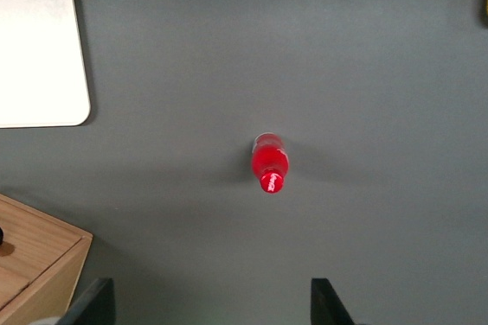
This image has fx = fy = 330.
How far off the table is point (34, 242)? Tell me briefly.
Its height is 9.0 cm.
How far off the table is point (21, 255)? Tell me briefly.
Its height is 13.0 cm.
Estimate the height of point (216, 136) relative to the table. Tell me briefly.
Its height is 0.0 cm.
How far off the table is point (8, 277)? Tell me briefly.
It's 18.1 cm up.
